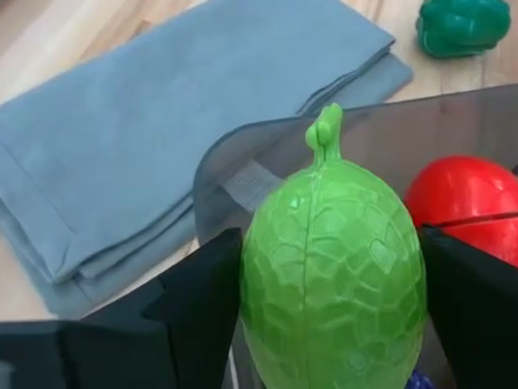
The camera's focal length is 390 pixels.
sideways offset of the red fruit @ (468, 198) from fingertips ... 6 cm right.
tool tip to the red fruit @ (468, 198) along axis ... 5 cm.
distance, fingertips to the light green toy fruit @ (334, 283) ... 3 cm.
